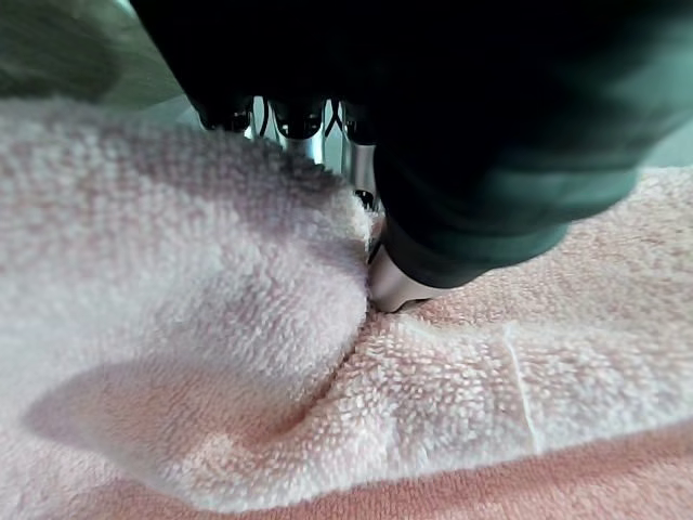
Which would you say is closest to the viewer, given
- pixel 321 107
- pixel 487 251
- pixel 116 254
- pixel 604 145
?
pixel 604 145

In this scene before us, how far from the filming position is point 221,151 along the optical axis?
98 mm

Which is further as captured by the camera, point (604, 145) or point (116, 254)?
point (116, 254)

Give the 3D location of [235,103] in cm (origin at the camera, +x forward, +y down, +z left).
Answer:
(9.6, -5.0, 3.3)

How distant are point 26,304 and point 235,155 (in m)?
0.069

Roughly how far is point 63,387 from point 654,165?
0.202 meters

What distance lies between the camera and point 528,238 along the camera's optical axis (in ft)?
0.235

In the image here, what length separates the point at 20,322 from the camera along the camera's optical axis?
0.304 feet

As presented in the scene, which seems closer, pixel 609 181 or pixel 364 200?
pixel 609 181

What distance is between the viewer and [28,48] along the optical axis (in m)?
0.094

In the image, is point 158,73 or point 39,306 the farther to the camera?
point 158,73

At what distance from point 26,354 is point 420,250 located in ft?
0.394

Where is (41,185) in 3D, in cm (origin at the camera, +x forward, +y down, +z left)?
(8.4, -2.4, 7.8)

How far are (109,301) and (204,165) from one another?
4.9cm

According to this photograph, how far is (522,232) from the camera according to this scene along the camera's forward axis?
0.069m

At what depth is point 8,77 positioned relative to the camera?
0.096 m

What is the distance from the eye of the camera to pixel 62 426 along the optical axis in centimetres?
11.8

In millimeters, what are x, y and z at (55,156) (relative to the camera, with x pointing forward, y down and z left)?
(84, -31, 74)

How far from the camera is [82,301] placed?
9.7 centimetres

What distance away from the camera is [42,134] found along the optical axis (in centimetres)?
8.2

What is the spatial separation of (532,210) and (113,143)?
0.101 meters

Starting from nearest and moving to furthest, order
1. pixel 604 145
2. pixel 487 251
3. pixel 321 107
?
pixel 604 145, pixel 487 251, pixel 321 107

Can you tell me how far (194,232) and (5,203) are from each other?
1.66 inches
